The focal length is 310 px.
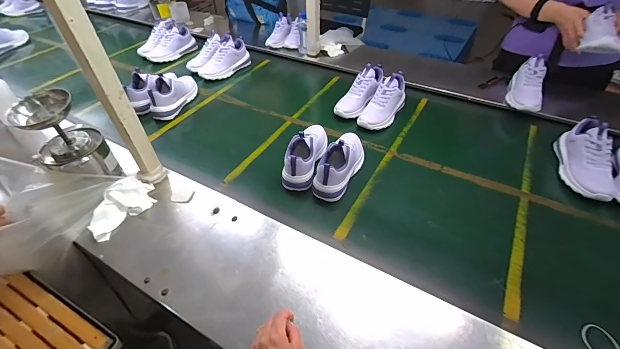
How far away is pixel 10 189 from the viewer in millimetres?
696

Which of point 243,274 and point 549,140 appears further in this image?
point 549,140

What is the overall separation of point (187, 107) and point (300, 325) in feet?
2.845

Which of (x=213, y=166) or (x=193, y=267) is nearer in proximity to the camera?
(x=193, y=267)

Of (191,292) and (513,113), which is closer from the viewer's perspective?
(191,292)

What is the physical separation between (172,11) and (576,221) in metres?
1.801

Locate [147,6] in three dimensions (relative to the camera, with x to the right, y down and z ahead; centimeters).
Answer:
(-93.0, -96.1, 176.6)

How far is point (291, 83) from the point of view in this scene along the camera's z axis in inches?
56.49

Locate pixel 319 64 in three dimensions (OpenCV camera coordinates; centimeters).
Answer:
(4.2, -46.0, 129.7)

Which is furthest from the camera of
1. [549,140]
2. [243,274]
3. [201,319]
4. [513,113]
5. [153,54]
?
[153,54]

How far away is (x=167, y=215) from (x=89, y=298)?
571 mm

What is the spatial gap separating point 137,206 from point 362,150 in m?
0.593

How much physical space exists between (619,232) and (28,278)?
134.7 centimetres

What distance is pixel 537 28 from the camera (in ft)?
3.129

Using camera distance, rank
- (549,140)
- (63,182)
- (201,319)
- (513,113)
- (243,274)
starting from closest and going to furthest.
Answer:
(201,319), (243,274), (63,182), (549,140), (513,113)

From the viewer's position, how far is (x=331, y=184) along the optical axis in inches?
29.29

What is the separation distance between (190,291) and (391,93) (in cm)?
77.1

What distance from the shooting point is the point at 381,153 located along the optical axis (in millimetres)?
898

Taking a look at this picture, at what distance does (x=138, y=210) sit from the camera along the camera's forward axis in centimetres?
72.6

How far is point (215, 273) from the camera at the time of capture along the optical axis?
627mm

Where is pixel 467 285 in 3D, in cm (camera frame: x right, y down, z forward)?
(30.8, 21.7, 60.6)

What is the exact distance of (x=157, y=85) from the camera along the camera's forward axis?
1.027 m

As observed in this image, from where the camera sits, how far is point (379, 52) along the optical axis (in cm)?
128.2
